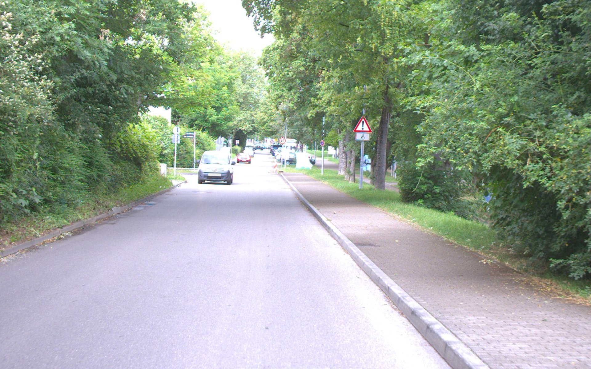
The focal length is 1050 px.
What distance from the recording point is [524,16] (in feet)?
43.3

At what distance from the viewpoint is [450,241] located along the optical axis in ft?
64.7

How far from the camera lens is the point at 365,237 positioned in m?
20.3

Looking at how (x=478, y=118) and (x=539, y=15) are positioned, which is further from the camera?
(x=539, y=15)

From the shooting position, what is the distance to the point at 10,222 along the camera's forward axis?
62.7ft

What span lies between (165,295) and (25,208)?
8.49 metres

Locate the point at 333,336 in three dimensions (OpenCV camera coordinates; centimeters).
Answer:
(36, 141, 962)

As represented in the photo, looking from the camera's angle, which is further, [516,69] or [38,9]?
[38,9]

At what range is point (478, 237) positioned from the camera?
19433mm

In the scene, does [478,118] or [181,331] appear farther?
[478,118]

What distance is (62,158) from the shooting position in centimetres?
2287

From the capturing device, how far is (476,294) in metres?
12.0

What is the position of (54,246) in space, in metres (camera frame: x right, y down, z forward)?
(-4.26, 1.16, 18.81)

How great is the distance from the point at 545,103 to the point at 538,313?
317cm

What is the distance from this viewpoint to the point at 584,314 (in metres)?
10.4

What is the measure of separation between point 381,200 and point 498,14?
1887 centimetres

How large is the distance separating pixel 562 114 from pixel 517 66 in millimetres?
1831

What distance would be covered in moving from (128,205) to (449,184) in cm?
1057

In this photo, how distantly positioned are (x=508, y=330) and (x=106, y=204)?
19417 mm

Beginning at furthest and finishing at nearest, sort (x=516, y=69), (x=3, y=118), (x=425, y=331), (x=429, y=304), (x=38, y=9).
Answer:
(x=38, y=9)
(x=3, y=118)
(x=516, y=69)
(x=429, y=304)
(x=425, y=331)

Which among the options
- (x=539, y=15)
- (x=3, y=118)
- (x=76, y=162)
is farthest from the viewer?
(x=76, y=162)

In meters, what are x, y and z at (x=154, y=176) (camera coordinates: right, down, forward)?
(-5.66, -0.18, 42.95)

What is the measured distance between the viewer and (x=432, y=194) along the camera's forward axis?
3465 centimetres
